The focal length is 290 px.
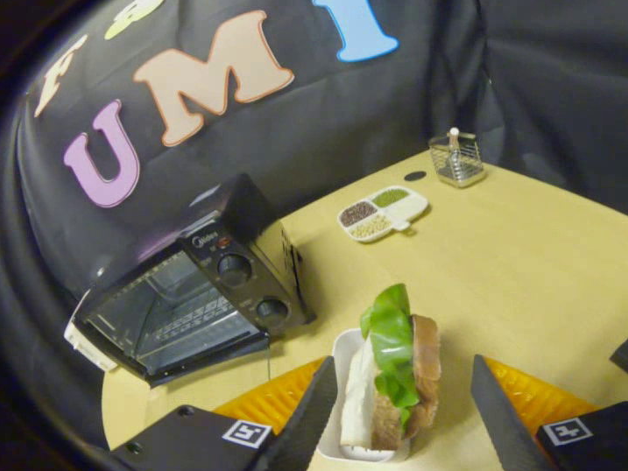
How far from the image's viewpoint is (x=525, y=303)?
212 mm

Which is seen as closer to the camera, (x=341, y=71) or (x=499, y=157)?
(x=341, y=71)

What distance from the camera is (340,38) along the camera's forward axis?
1.853 feet

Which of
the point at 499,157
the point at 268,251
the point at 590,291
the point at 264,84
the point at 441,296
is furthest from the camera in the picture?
the point at 499,157

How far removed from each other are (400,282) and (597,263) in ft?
0.785

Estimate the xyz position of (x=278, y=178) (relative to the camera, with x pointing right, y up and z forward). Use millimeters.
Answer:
(-100, 167, 732)

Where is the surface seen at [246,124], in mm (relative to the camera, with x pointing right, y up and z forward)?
(-189, 308, 658)

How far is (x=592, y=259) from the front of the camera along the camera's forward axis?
0.198 m

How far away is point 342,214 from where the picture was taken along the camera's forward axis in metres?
0.558

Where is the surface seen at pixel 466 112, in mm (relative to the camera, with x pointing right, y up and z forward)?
(423, 442, 704)

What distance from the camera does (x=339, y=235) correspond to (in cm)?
53.7

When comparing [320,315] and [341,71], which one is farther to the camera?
[341,71]

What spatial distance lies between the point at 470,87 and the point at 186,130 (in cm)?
81.0

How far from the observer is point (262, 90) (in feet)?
2.035

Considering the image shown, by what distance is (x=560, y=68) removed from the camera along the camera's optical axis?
16.49 inches

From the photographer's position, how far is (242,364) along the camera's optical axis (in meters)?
0.346

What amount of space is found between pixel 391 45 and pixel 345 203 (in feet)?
1.662

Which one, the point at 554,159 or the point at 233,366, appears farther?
the point at 554,159

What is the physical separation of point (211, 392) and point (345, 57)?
81.8 centimetres

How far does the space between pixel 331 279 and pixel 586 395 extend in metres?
0.362

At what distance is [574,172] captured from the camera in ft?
1.877

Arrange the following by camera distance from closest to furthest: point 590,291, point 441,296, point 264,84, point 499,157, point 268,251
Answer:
1. point 590,291
2. point 441,296
3. point 268,251
4. point 264,84
5. point 499,157

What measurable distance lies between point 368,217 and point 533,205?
0.279 m
